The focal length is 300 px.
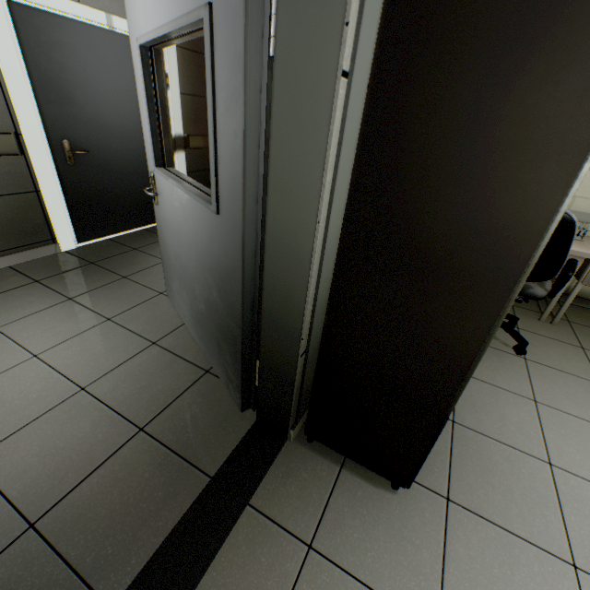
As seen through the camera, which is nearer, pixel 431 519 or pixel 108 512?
pixel 108 512

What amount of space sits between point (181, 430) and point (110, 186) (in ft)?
10.3

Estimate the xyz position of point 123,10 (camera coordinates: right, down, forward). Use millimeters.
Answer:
(-1761, -2928, 3037)

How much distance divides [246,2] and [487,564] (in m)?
2.16

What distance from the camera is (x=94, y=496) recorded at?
1.29 meters

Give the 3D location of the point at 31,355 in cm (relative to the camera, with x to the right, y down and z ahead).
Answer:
(-172, 39, 193)

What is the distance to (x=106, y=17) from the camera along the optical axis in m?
2.90

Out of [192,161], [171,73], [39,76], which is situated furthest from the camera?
[192,161]

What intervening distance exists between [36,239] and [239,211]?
3066 millimetres

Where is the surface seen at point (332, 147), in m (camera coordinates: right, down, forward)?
(0.11, -0.44, 0.88)

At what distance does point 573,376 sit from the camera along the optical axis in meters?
2.28

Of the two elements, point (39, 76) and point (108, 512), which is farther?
point (39, 76)

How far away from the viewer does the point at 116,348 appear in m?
2.06

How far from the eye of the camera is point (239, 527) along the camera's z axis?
1240mm

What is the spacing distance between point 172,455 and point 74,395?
2.43 ft

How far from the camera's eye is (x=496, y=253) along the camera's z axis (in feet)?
2.64

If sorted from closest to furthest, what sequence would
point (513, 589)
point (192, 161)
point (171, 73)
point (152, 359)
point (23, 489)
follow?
point (513, 589)
point (23, 489)
point (152, 359)
point (171, 73)
point (192, 161)

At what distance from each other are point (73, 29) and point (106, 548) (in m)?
4.00

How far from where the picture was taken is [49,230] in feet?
10.1

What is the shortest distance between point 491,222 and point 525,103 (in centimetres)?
26

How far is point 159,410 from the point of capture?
1.67 metres

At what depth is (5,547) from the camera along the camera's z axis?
112 centimetres
